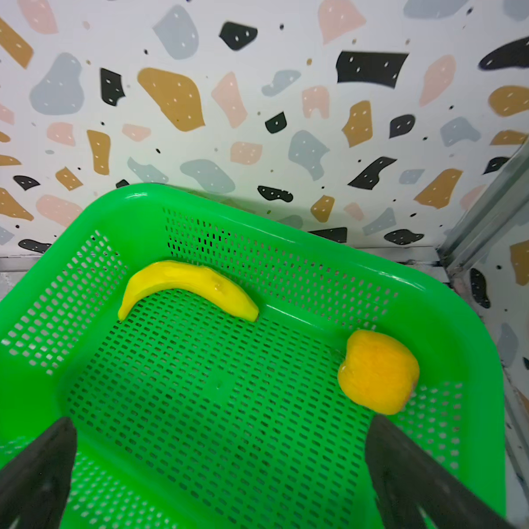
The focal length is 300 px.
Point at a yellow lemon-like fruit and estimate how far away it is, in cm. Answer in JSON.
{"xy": [379, 370], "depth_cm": 24.0}
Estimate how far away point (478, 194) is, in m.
0.317
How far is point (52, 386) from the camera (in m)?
0.300
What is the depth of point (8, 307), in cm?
25.7
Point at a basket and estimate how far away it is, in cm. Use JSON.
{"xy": [221, 426], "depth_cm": 27.7}
